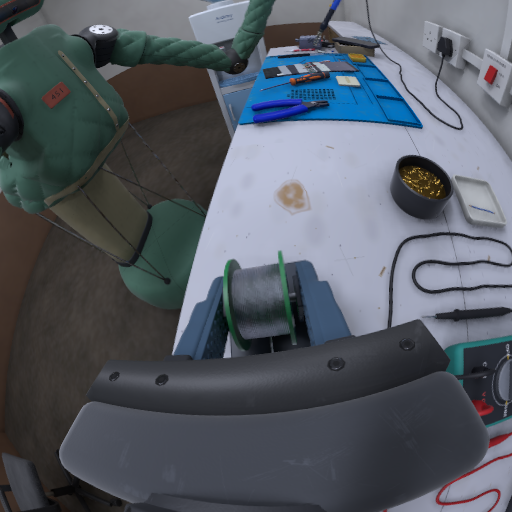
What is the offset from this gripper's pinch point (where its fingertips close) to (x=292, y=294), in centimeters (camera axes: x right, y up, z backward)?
(1.5, -0.4, 2.5)

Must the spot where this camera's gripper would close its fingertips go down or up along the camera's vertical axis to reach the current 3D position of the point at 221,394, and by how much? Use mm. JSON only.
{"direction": "down", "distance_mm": 18}

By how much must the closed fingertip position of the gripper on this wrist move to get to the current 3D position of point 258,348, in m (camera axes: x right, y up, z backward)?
(-0.004, -0.046, 0.002)

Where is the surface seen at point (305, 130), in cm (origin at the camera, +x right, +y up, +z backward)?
(7.1, 17.9, -29.3)

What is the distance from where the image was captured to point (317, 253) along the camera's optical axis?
0.669 feet

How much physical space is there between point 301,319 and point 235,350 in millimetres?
51

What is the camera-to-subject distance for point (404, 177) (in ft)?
0.648

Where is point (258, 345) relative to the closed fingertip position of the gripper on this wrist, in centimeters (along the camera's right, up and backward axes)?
(-0.4, -4.4, 0.1)

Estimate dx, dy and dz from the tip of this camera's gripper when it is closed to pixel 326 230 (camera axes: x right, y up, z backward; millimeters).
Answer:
(62, 41, -61)

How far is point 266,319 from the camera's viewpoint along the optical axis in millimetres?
111

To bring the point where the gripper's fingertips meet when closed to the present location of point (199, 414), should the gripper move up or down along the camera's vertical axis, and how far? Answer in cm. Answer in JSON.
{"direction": "down", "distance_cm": 2.3}

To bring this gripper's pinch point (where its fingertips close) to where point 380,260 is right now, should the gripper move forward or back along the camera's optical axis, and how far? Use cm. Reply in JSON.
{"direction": "forward", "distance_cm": 3.6}

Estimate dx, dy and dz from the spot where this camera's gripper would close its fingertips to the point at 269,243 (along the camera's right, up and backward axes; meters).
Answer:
(0.007, 0.029, -0.067)

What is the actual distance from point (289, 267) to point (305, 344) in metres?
0.058

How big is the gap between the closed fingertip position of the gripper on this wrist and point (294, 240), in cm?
7.7

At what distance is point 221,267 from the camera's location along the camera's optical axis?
21.7 cm

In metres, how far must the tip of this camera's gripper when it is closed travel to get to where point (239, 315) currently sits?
0.044

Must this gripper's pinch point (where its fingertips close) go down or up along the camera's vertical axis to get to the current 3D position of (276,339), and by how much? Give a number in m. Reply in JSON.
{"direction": "down", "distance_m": 0.040}

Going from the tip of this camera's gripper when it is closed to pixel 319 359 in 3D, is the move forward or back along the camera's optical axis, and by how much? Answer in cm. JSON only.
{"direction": "back", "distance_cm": 9.6}
